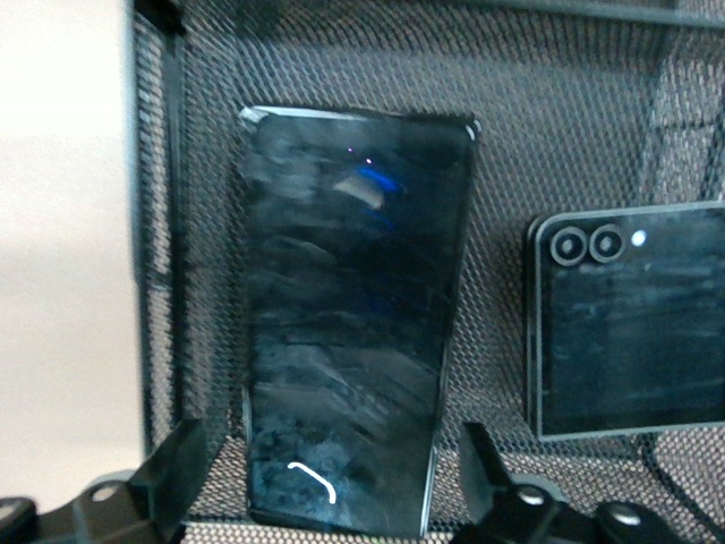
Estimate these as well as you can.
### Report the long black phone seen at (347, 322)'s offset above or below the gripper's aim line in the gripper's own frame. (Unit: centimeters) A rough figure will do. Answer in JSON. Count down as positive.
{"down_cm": -4}

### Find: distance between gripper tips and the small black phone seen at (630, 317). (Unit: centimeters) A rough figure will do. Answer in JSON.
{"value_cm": 11}

